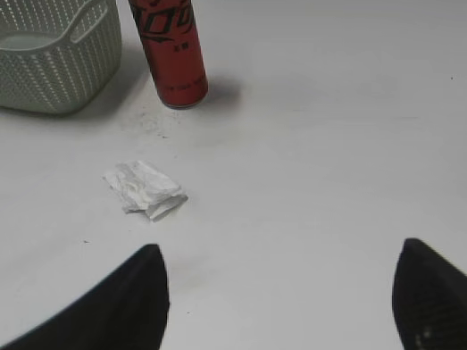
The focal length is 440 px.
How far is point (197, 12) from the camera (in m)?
0.57
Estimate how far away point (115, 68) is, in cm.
48.0
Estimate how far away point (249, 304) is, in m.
0.32
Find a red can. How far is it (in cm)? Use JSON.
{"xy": [168, 44], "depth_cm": 40.0}
